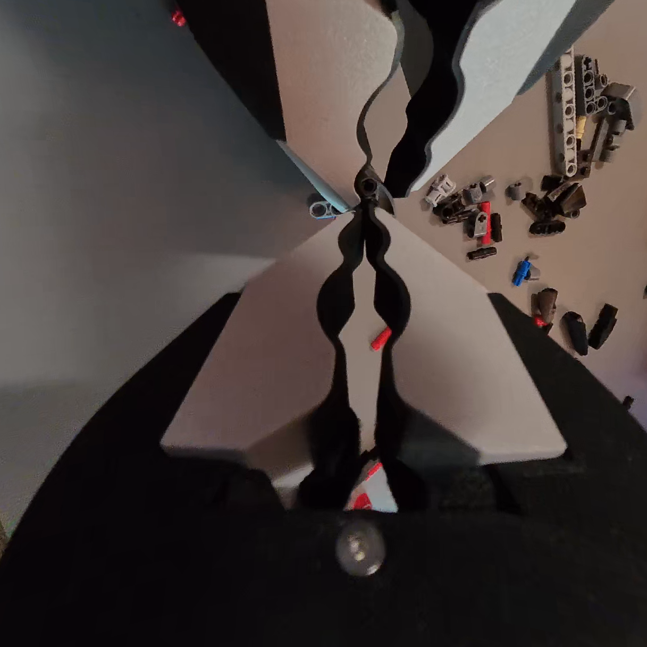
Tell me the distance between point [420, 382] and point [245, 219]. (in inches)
About 5.2 in, straight-line.
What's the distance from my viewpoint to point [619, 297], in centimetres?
The camera is 28.3 cm from point [619, 297].
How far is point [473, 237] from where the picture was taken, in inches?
Point [473, 237] sits about 8.5 in away.
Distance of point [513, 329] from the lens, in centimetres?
Estimated at 8.4 cm.
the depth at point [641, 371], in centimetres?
33.3 cm.
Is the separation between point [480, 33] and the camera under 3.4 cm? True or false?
False
